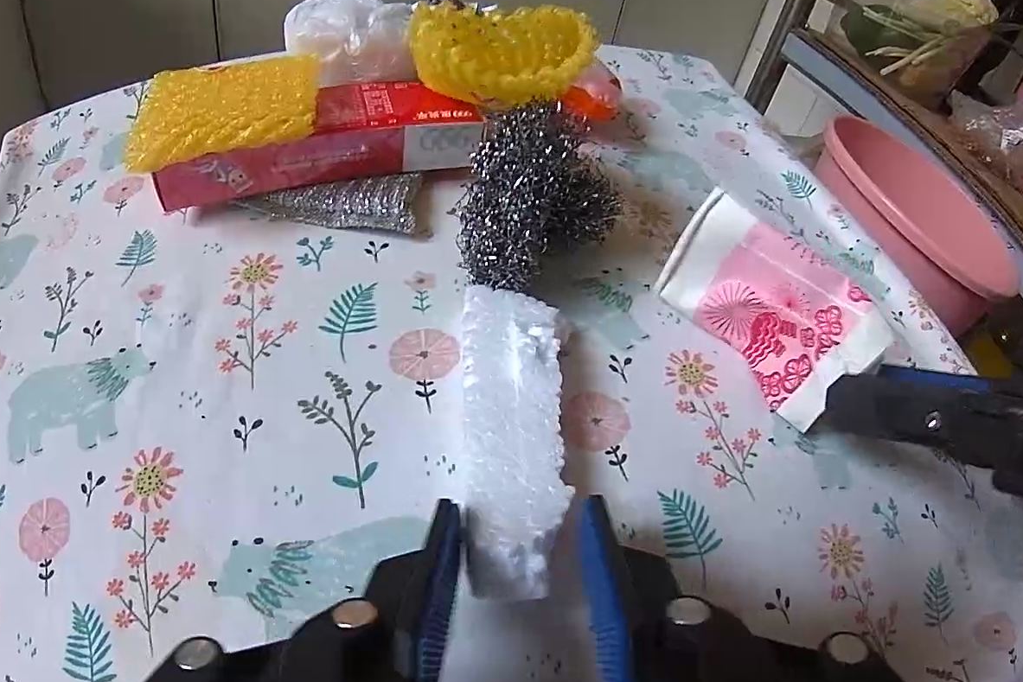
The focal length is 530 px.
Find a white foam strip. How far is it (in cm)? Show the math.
Position in the image: (510, 424)
Opposite edges: (464, 442), (563, 443)
Apparent span = √((563 - 464)² + (443 - 442)²) = 99 px
Real span ≈ 2.6 cm
Depth = focal length · real span / apparent span = 530 · 2.6 / 99 = 13.9 cm
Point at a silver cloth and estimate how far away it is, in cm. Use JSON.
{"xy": [346, 204], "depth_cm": 19.4}
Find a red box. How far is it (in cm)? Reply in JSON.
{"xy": [320, 156], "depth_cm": 18.8}
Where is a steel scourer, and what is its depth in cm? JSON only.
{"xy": [527, 191], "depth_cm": 16.3}
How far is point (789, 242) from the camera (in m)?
0.17
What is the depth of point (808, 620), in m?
0.14
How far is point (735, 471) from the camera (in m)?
0.16
